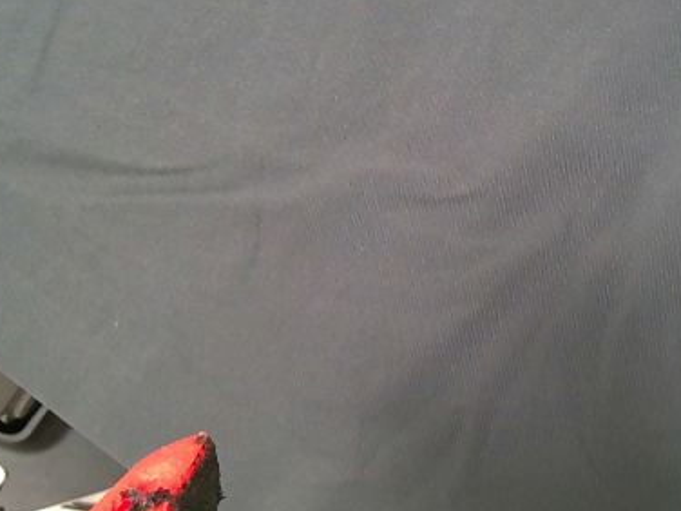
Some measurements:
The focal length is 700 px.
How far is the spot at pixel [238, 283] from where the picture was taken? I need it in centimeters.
Around 21.1 centimeters.
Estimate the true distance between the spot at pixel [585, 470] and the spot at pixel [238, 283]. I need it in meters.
Around 0.119 meters.
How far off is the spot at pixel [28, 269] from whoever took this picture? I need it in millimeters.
Around 223 millimeters.
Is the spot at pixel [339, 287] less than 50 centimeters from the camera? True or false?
True.
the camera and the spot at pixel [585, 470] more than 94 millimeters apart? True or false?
True.
